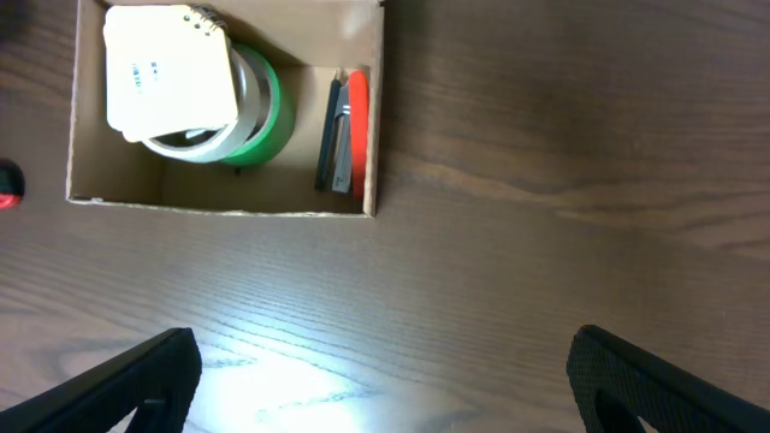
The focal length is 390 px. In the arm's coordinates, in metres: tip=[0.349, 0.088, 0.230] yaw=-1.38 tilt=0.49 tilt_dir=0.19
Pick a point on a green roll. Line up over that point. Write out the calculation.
Green roll: at (266, 143)
Where the gripper would land: (382, 273)
Gap right in the picture ~ -0.090 m
Gap up in the picture ~ 0.102 m
Picture right, in the arm's axes = (cos(yaw), sin(yaw)) = (cos(-1.38), sin(-1.38)) = (0.190, -0.982)
Picture up, in the arm's axes = (-sin(yaw), cos(yaw)) = (0.982, 0.190)
Move = gap right * picture right + gap up * picture up = -0.090 * (0.190, -0.982) + 0.102 * (0.982, 0.190) = (0.083, 0.108) m
Goal = tip + move = (0.349, 0.088) + (0.083, 0.108) = (0.432, 0.196) m
Length of the move = sqrt(0.083**2 + 0.108**2) = 0.136 m
Lined up before the move (within 0.02 m)? 0.136 >= 0.02, so no
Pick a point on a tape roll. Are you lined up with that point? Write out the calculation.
Tape roll: at (212, 150)
Where the gripper would land: (382, 273)
Gap right in the picture ~ -0.118 m
Gap up in the picture ~ 0.089 m
Picture right, in the arm's axes = (cos(yaw), sin(yaw)) = (cos(-1.38), sin(-1.38)) = (0.190, -0.982)
Picture up, in the arm's axes = (-sin(yaw), cos(yaw)) = (0.982, 0.190)
Move = gap right * picture right + gap up * picture up = -0.118 * (0.190, -0.982) + 0.089 * (0.982, 0.190) = (0.065, 0.133) m
Goal = tip + move = (0.349, 0.088) + (0.065, 0.133) = (0.414, 0.221) m
Length of the move = sqrt(0.065**2 + 0.133**2) = 0.148 m
Lined up (within 0.02 m)? 0.148 >= 0.02, so no
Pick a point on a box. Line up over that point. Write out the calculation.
Box: at (317, 36)
Where the gripper would land: (382, 273)
Gap right in the picture ~ -0.050 m
Gap up in the picture ~ 0.179 m
Picture right, in the arm's axes = (cos(yaw), sin(yaw)) = (cos(-1.38), sin(-1.38)) = (0.190, -0.982)
Picture up, in the arm's axes = (-sin(yaw), cos(yaw)) = (0.982, 0.190)
Move = gap right * picture right + gap up * picture up = -0.050 * (0.190, -0.982) + 0.179 * (0.982, 0.190) = (0.166, 0.083) m
Goal = tip + move = (0.349, 0.088) + (0.166, 0.083) = (0.515, 0.171) m
Length of the move = sqrt(0.166**2 + 0.083**2) = 0.186 m
Lined up before the move (within 0.02 m)? 0.186 >= 0.02, so no
